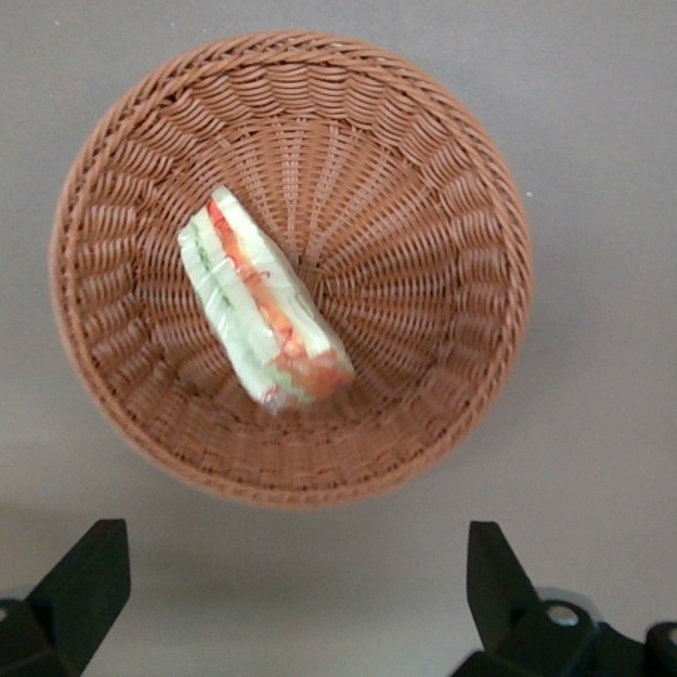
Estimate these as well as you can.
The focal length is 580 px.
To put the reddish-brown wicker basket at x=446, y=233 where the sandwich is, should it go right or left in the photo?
left

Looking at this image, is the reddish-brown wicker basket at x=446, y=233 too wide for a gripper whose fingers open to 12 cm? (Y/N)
Y

